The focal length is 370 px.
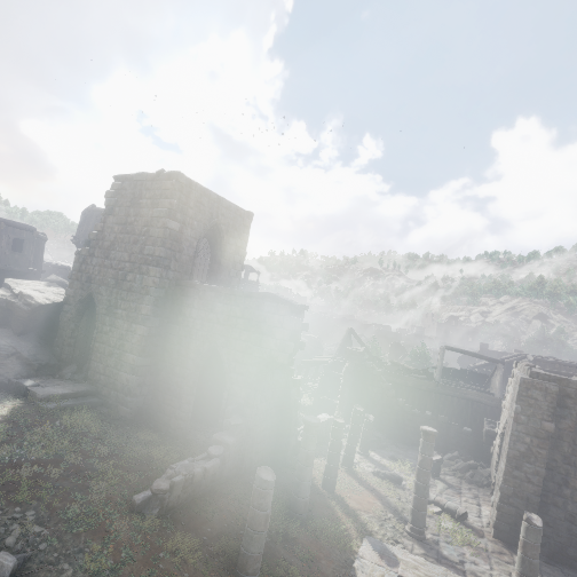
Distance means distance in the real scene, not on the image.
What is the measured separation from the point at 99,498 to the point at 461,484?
18435 millimetres

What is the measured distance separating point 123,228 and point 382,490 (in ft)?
55.7

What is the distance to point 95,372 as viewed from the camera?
1591 cm

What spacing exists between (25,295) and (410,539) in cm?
1934

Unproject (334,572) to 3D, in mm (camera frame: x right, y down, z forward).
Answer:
(1295, 8148, 10834)

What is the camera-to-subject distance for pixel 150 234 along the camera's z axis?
15.5 meters

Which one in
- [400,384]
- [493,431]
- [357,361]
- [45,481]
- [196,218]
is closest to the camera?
[45,481]

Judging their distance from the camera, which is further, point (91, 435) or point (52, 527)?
point (91, 435)

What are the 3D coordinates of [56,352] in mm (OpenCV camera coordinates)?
(-11214, 3056, 17326)

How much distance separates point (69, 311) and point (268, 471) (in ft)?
43.4

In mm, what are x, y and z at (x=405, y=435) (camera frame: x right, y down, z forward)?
(8096, 10225, 26217)

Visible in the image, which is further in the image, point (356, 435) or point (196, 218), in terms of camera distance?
point (356, 435)

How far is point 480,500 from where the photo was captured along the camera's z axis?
18553 millimetres

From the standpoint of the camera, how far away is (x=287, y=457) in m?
16.0

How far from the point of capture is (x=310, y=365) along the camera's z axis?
35994 millimetres

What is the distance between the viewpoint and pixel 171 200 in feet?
49.7

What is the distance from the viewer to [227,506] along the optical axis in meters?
11.5

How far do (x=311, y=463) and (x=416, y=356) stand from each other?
162ft

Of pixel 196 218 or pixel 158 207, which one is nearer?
pixel 158 207

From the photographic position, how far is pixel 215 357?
18.4m

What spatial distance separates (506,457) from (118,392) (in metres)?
16.1

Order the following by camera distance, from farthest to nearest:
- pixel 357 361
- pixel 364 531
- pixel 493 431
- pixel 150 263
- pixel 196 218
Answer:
1. pixel 357 361
2. pixel 493 431
3. pixel 196 218
4. pixel 150 263
5. pixel 364 531

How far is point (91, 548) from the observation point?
322 inches
